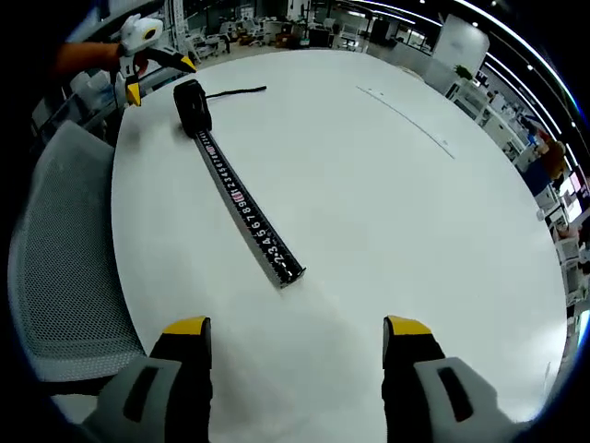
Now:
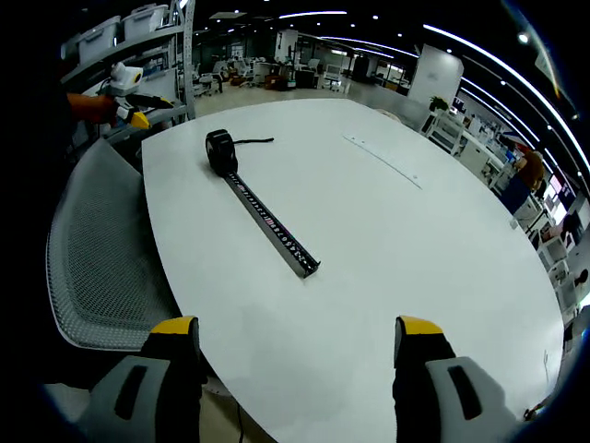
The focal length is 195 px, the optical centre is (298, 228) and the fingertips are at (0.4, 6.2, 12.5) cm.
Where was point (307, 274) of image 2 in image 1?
[286, 283]
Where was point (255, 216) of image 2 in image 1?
[221, 189]
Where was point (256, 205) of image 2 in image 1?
[225, 173]
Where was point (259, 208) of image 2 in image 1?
[228, 177]
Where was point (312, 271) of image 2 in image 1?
[293, 279]
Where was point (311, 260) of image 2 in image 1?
[293, 263]
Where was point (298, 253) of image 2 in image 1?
[274, 249]
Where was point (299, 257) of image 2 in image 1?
[275, 257]
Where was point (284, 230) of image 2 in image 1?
[257, 211]
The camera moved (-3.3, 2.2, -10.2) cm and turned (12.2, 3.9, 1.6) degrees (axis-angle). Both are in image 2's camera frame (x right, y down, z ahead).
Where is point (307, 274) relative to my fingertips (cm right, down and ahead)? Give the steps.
In image 1: (286, 283)
Lens distortion: small
Corrected for the turn = (286, 283) rotated by (-12.2, -3.9, -1.6) degrees = (273, 333)
Parallax in y = 333 - 274 = 59 px
Pixels from centre = 333 - 228 = 105 px
Depth = (focal length · move down - pixels from centre · move ahead) / parallax = (195 · 2.2 - 105 · (-10.2)) / 59 = (429 - (-1071)) / 59 = 1500 / 59 = 25.4 cm
Right of the camera ≈ 1.2 cm
Down from the camera ≈ 6.2 cm
Offset = (right, down, depth) - fingertips = (1.2, 6.2, 25.4) - (0.4, 6.2, 12.5) = (0.8, 0.0, 12.9) cm
If I closed now, would that point be between the fingertips? no
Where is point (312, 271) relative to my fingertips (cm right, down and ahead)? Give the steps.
In image 1: (293, 279)
Lens distortion: small
Corrected for the turn = (293, 279) rotated by (-12.2, -3.9, -1.6) degrees = (281, 327)
Parallax in y = 327 - 271 = 56 px
Pixels from centre = 327 - 228 = 99 px
Depth = (focal length · move down - pixels from centre · move ahead) / parallax = (195 · 2.2 - 99 · (-10.2)) / 56 = (429 - (-1009.8)) / 56 = 1438.8 / 56 = 25.7 cm
Right of the camera = (x - centre x) · depth / focal length = (312 - 298) · 25.7 / 195 = 1.8 cm
Down from the camera = (y - centre y) · depth / focal length = (271 - 228) · 25.7 / 195 = 5.7 cm
Offset = (right, down, depth) - fingertips = (1.8, 5.7, 25.7) - (0.4, 6.2, 12.5) = (1.4, -0.5, 13.2) cm
If I closed now, would that point be between the fingertips? no
